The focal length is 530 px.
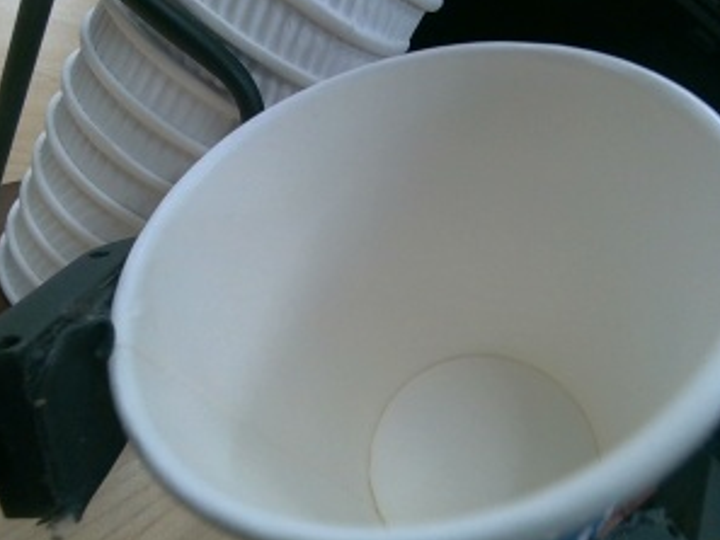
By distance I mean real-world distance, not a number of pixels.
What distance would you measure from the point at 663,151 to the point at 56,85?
308mm

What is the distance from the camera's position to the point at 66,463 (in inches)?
2.68

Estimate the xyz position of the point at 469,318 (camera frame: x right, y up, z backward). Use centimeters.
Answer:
(2.2, -1.0, -10.8)

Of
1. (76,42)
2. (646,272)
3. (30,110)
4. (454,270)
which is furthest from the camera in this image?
(76,42)

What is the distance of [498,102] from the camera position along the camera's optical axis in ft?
0.310

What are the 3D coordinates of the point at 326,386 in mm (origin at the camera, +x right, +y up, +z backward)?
(-7, -23, -102)

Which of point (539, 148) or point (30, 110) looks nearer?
point (539, 148)

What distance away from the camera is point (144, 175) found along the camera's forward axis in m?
0.140

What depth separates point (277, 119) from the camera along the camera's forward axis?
0.096 metres

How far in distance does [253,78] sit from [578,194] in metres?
0.077

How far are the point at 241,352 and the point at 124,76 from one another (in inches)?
3.24

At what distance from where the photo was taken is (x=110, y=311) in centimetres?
7.8

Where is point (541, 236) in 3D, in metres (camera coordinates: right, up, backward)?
(0.034, 0.006, -0.098)

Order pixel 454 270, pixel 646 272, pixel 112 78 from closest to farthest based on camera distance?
1. pixel 646 272
2. pixel 454 270
3. pixel 112 78

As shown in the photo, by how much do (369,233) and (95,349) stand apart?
5.3 centimetres

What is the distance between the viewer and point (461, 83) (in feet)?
0.313

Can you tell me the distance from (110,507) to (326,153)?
0.445 feet

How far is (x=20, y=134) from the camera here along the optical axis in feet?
0.810

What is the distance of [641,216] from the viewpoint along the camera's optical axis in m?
0.083

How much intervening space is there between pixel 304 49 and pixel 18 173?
174mm

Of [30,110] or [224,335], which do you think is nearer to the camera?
[224,335]

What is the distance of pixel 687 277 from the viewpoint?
0.243 feet
